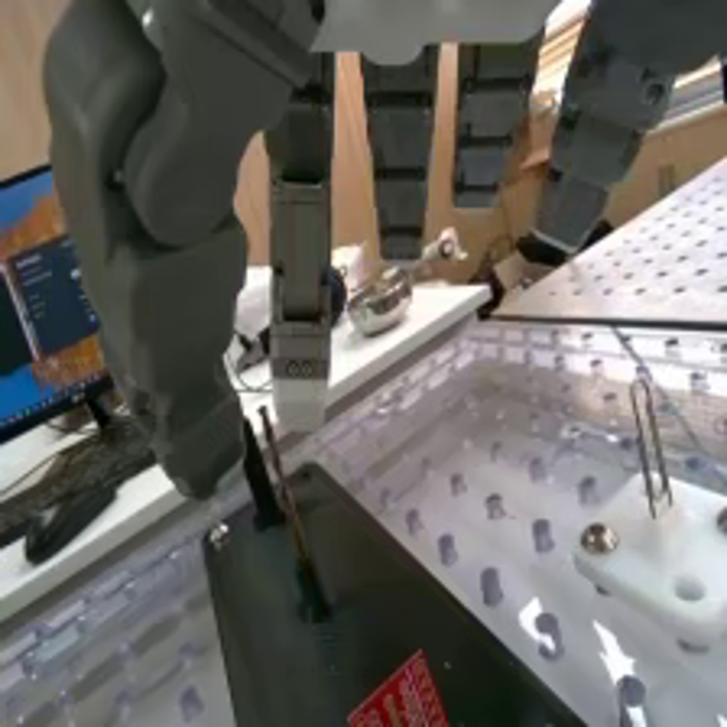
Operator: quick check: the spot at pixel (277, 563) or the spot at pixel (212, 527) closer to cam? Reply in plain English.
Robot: Out of the spot at pixel (277, 563) and the spot at pixel (212, 527), closest to the camera is the spot at pixel (277, 563).
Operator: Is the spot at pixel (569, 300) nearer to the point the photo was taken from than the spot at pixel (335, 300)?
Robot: yep
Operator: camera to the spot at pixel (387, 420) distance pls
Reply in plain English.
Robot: The camera's distance to the spot at pixel (387, 420) comes out to 28.6 centimetres.
